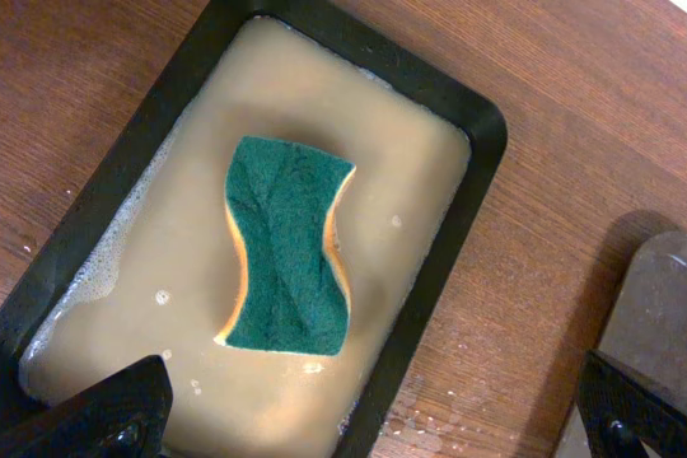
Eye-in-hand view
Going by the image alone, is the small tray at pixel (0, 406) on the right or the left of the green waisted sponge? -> Left
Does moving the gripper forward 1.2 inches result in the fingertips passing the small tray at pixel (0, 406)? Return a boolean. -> False
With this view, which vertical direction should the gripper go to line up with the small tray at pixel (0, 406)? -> Down
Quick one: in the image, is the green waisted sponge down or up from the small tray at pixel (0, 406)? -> Up
